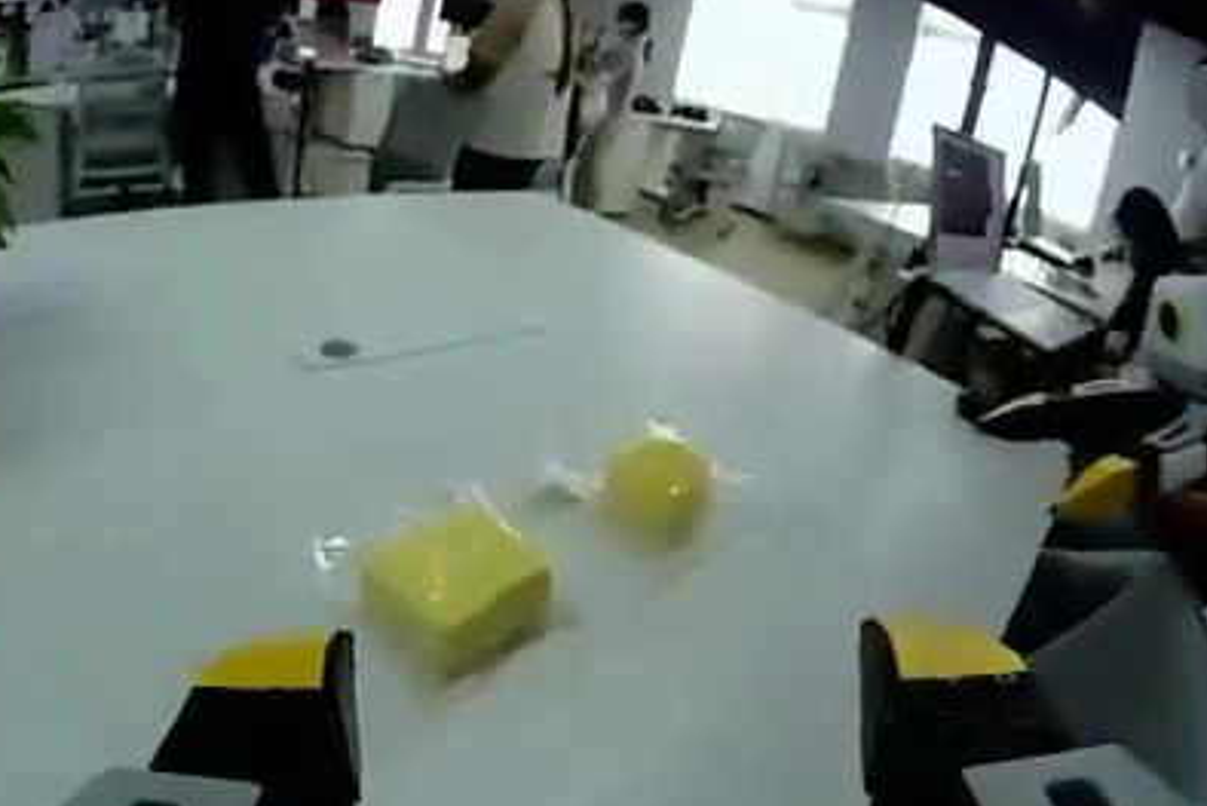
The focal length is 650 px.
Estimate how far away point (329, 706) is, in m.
0.07
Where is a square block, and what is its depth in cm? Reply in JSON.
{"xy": [454, 580], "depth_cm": 32.7}
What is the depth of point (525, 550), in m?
0.36
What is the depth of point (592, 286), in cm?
92.8
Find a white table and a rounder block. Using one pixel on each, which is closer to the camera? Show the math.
White table: pixel (170, 363), depth ≈ 51.5 cm
Rounder block: pixel (657, 485), depth ≈ 45.3 cm
Comparison: 45.3 < 51.5
Closer: rounder block
